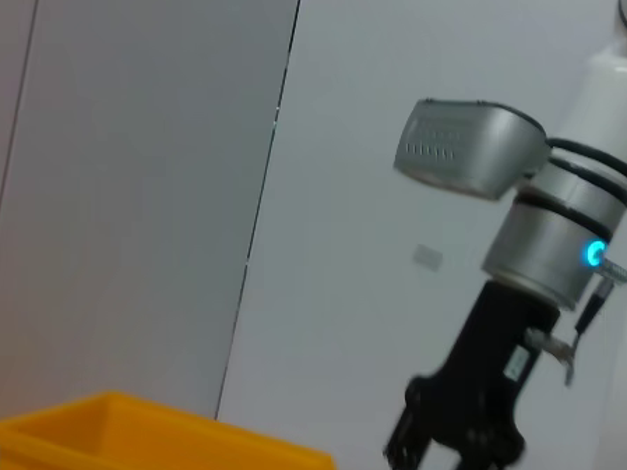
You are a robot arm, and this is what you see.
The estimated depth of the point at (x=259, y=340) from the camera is 0.956 m.
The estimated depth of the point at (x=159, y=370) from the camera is 0.823 m.
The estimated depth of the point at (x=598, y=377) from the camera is 0.847 m.
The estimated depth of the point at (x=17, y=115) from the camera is 0.570 m.
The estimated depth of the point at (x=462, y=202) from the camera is 0.887 m.
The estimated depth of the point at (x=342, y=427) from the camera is 0.925 m.
